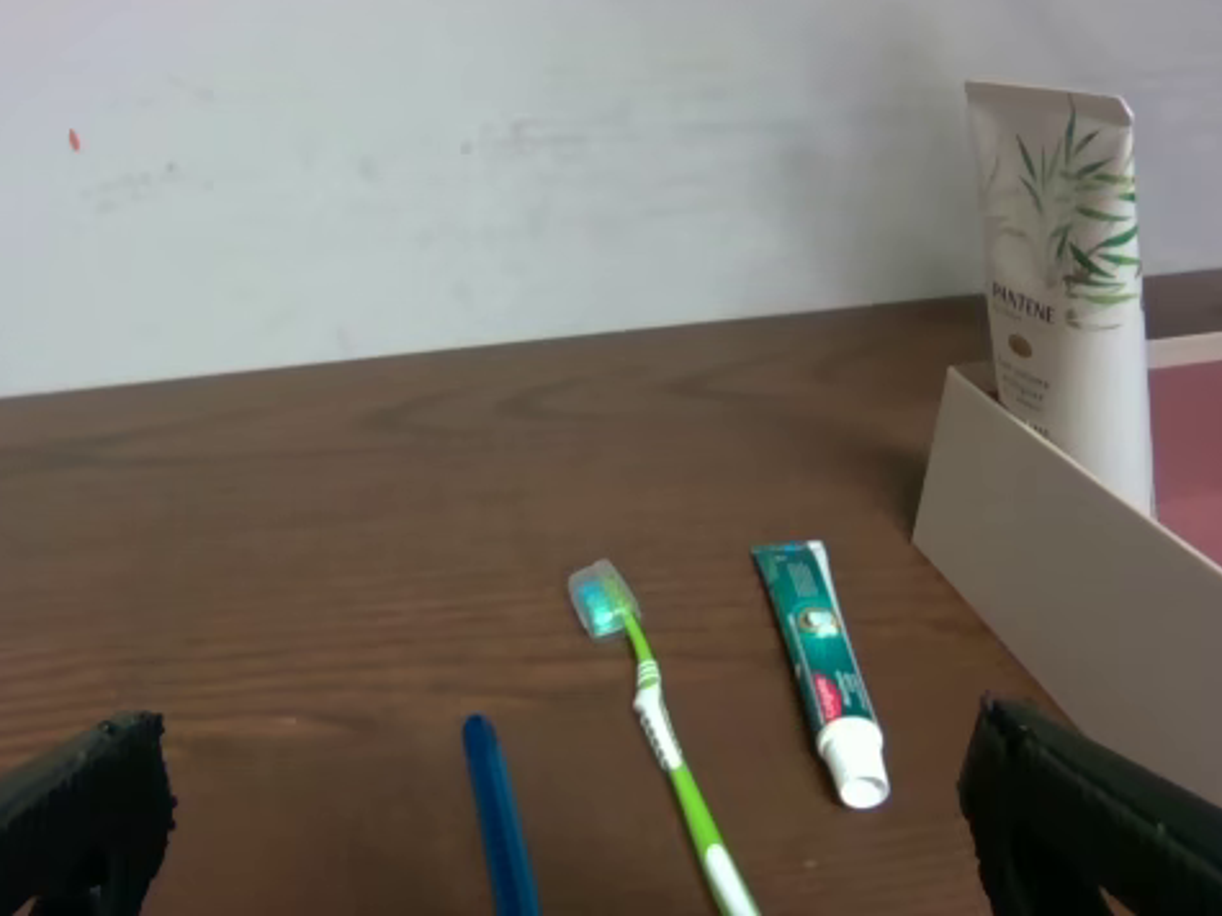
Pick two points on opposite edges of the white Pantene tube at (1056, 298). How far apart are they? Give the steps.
Actual span ~ 5.1 cm
Edge pixels: (989, 303), (1140, 292)
Span in pixels = sqrt((1140 - 989)**2 + (303 - 292)**2) = 151 px
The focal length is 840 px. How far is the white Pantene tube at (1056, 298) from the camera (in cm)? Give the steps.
Distance = focal length * actual span / span in pixels = 840 * 5.1 / 151 = 28.4 cm
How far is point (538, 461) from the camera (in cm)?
48.3
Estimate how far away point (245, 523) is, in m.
0.446
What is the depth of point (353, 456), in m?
0.501
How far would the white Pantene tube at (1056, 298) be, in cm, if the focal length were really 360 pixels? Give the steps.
Distance = focal length * actual span / span in pixels = 360 * 5.1 / 151 = 12.2 cm
